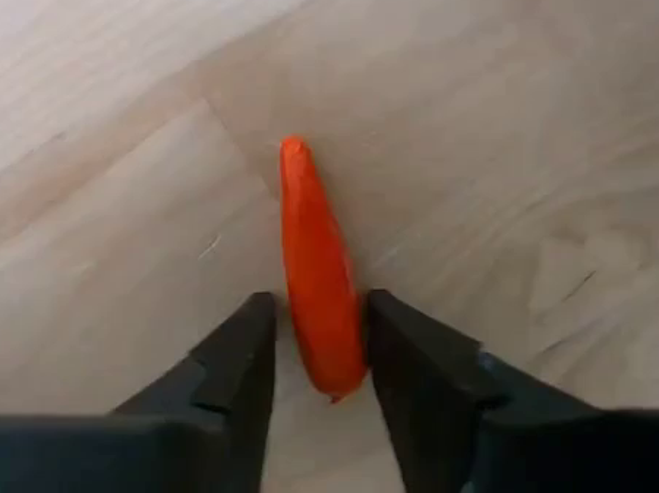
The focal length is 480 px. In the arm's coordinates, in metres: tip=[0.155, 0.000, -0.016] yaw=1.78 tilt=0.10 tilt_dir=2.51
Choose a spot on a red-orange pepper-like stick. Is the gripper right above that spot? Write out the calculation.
Red-orange pepper-like stick: at (321, 290)
Going straight down, the gripper lands at: (315, 317)
Gap right in the picture ≈ -0.002 m
Gap up in the picture ≈ 0.013 m
Picture right, in the arm's axes = (cos(yaw), sin(yaw)) = (cos(1.78), sin(1.78)) = (-0.208, 0.978)
Picture up, in the arm's axes = (-sin(yaw), cos(yaw)) = (-0.978, -0.208)
Move = gap right · picture right + gap up · picture up = -0.002 · (-0.208, 0.978) + 0.013 · (-0.978, -0.208) = (-0.012, -0.005) m
Goal = tip + move = (0.155, 0.000) + (-0.012, -0.005) = (0.143, -0.005) m
Length of the move = √((-0.012)² + (-0.005)²) = 0.013 m
Lined up (within 0.02 m)? 0.013 < 0.02, so yes
